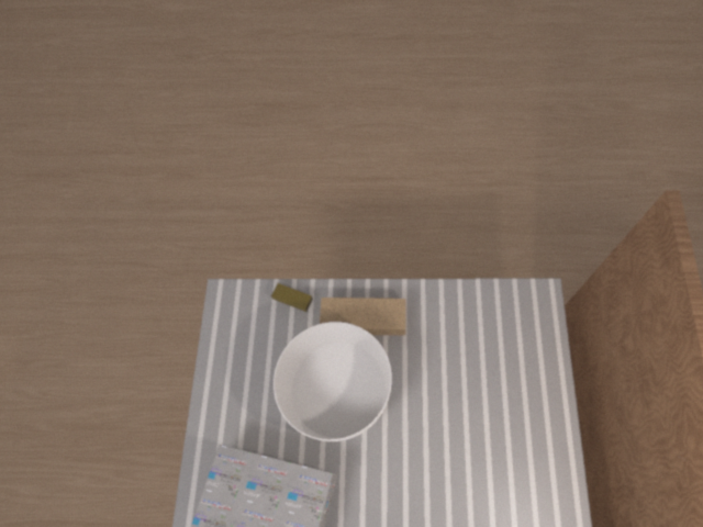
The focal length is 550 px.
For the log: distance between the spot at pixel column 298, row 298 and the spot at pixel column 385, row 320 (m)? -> 0.181
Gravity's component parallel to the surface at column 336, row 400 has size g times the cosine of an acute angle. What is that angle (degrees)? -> 90
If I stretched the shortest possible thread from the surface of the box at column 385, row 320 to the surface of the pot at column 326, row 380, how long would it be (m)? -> 0.009
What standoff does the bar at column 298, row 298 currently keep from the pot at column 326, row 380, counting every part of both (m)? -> 0.073
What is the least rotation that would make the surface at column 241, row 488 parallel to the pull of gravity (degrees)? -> 90
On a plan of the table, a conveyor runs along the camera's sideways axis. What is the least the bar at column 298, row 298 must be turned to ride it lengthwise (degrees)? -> 23
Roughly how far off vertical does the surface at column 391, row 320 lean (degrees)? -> 90
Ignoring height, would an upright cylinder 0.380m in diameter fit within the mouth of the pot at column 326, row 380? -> No
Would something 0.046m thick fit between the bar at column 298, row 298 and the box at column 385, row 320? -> No
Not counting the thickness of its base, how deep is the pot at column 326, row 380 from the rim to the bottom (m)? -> 0.097
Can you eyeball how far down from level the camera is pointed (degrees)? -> 67
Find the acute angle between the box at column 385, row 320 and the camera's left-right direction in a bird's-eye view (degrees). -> 3
